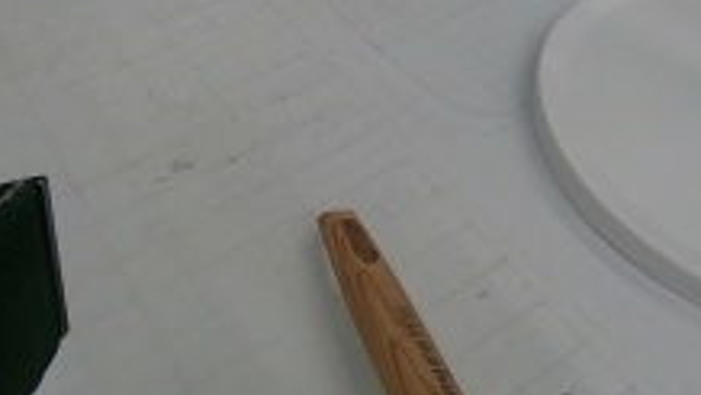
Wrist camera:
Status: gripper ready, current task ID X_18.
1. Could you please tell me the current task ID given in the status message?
X_18
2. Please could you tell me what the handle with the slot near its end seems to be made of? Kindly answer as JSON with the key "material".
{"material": "wood"}
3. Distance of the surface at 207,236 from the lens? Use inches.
That's 10.0 inches.
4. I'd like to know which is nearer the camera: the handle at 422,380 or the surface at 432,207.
It's the handle at 422,380.
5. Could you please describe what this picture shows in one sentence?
A brown wood-grained handle with a slot near its end lies on a worn white surface with faint lines, with part of a round white object at the right and a dark object at the left edge.
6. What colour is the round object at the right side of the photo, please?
White
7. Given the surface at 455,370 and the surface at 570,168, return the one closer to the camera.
The surface at 455,370, by the look of it.
